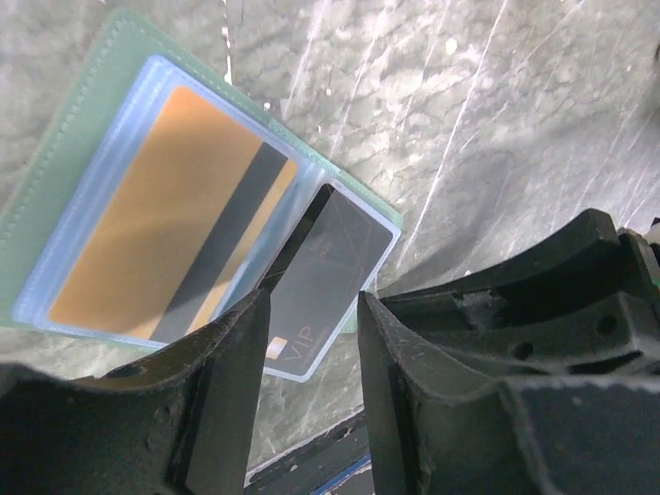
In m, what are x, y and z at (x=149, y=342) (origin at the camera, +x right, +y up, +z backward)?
(-0.071, -0.037, -0.160)

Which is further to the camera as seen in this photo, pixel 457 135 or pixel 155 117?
pixel 457 135

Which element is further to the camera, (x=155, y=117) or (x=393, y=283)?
(x=393, y=283)

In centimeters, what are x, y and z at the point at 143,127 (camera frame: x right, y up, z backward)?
(-6.0, 4.0, -13.1)

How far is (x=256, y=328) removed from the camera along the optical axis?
0.129 meters

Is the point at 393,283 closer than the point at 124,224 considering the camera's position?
No

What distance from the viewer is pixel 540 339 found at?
0.159 metres

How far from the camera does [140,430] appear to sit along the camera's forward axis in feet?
0.178

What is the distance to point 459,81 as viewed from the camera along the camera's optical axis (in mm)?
210

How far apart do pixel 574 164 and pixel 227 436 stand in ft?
1.138

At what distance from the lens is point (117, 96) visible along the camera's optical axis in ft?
0.403

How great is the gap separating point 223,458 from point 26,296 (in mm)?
89

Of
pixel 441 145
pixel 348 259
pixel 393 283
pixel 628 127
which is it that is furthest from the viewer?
pixel 628 127

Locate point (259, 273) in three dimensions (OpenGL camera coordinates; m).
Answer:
(-0.030, -0.010, -0.177)

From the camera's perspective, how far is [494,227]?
0.292 metres

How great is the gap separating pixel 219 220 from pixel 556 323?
0.450ft

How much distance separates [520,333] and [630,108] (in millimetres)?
310

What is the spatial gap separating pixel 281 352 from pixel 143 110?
119mm

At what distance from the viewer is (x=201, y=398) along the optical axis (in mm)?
77

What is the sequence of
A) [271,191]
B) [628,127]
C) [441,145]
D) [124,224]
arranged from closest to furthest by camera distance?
[124,224]
[271,191]
[441,145]
[628,127]

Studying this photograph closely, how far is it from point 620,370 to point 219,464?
13.8 cm

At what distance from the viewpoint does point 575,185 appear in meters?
0.349

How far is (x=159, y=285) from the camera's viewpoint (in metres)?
0.150
